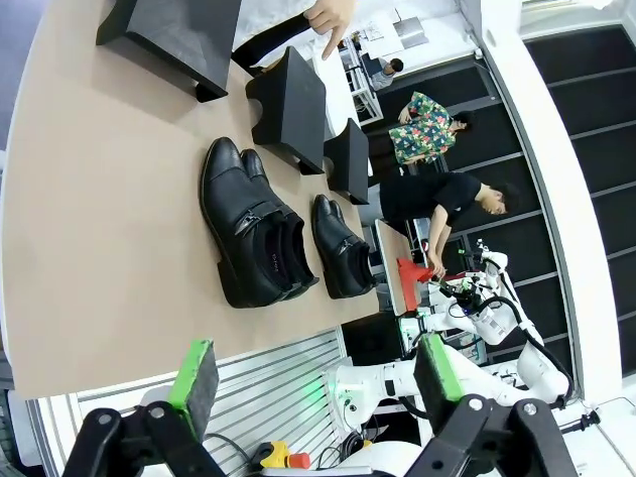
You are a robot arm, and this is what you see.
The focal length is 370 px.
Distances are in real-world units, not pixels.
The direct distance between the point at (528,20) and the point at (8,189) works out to 5.939 m.
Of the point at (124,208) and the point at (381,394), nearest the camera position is the point at (124,208).
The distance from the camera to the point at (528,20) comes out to 4.019 m.
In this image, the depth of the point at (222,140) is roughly 0.536 m.
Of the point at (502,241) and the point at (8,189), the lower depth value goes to the point at (8,189).
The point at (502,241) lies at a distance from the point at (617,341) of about 2.181 m.
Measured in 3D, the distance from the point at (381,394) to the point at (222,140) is 0.876 m.
